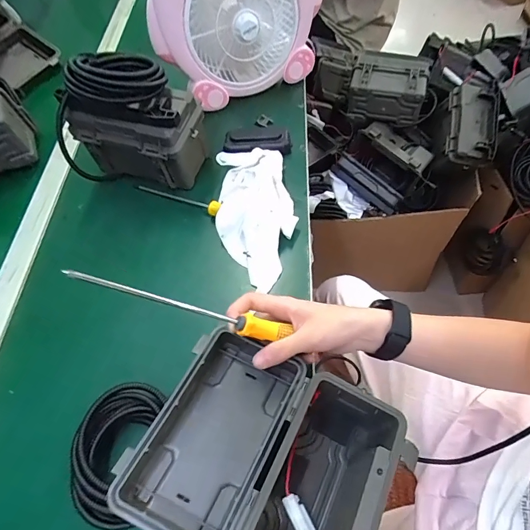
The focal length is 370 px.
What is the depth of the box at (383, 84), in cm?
83.4
